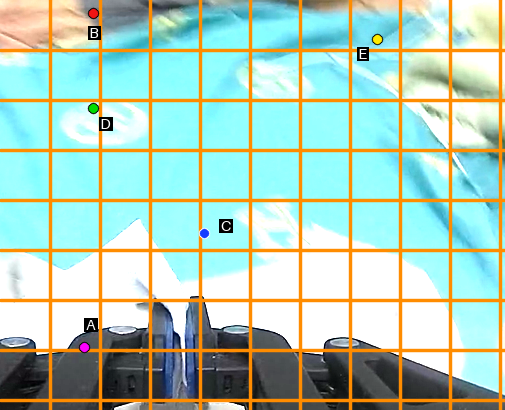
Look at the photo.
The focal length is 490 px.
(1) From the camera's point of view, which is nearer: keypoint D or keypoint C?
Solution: keypoint C
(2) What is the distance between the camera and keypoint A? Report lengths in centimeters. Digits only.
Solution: 8.9
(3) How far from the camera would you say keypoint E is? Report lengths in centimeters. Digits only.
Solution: 58.8
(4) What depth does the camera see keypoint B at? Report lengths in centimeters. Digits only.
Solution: 55.0
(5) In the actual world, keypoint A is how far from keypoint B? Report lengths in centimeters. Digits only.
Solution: 55.5
